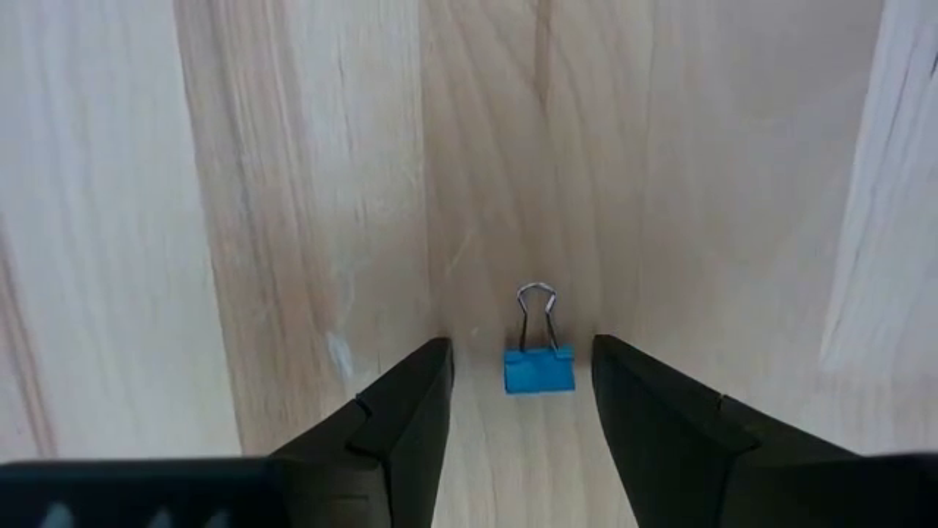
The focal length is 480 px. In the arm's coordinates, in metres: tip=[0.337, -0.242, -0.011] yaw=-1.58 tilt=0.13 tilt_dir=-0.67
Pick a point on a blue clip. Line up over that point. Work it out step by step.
Blue clip: pixel (538, 367)
Going straight down, the gripper lands at: (516, 351)
Offset right in the image ~ 0.003 m
Offset up in the image ~ 0.000 m
Image right, in the arm's axes = (cos(yaw), sin(yaw)) = (cos(-1.58), sin(-1.58)) = (-0.009, -1.000)
Image up, in the arm's axes = (-sin(yaw), cos(yaw)) = (1.000, -0.009)
Move = offset right * image right + offset up * image up = 0.003 * (-0.009, -1.000) + 0.000 * (1.000, -0.009) = (0.000, -0.003) m
Goal = tip + move = (0.337, -0.242) + (0.000, -0.003) = (0.337, -0.245) m
Length of the move = sqrt(0.000**2 + (-0.003)**2) = 0.003 m
Lined up to begin with (within 0.02 m)? 0.003 < 0.02, so yes
